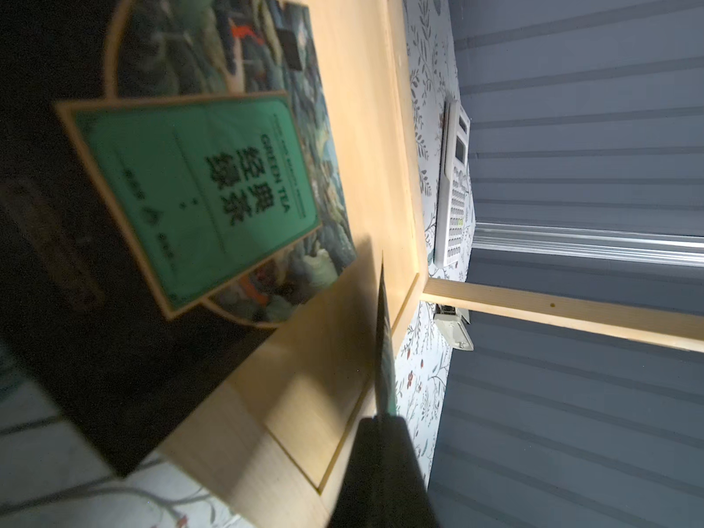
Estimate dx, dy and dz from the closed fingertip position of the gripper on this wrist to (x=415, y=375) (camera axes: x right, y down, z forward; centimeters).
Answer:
(6.2, 6.6, 22.7)

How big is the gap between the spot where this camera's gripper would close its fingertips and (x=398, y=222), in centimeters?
11.5

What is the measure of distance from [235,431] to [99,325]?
0.153 feet

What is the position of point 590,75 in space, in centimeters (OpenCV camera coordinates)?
(27.5, -20.4, 31.6)

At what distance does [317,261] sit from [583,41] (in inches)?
15.42

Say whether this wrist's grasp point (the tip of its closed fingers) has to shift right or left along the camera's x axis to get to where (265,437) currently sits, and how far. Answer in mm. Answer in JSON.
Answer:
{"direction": "left", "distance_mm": 36}

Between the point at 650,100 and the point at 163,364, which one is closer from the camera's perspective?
the point at 163,364

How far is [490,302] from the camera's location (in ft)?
0.685

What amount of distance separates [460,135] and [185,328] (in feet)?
1.109

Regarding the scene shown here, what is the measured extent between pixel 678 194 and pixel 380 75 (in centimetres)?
52.9

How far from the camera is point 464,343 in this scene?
1.423 feet

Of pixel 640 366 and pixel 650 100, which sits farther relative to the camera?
pixel 640 366

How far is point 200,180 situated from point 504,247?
63.0 cm

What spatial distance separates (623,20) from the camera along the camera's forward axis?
269mm

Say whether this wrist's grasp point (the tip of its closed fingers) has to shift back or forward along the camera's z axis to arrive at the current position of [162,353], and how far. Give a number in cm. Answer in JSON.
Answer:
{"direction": "back", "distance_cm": 3.0}

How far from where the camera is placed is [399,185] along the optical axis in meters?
0.177

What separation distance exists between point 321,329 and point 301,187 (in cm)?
5.3

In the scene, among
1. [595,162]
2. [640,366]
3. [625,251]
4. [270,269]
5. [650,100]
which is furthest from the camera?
[625,251]

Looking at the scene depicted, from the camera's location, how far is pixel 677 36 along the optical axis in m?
0.262

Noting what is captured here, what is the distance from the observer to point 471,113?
410mm

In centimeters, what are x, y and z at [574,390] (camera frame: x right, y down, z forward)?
(36.3, 19.2, 45.0)

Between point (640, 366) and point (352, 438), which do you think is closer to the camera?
point (352, 438)

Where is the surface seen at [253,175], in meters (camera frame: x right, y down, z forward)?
(-0.024, -0.021, 0.078)

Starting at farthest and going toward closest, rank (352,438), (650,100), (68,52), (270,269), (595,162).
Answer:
(595,162) > (650,100) > (352,438) > (270,269) > (68,52)

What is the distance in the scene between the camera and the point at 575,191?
0.455 metres

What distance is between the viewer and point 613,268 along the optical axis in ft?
1.644

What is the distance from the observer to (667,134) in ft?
1.099
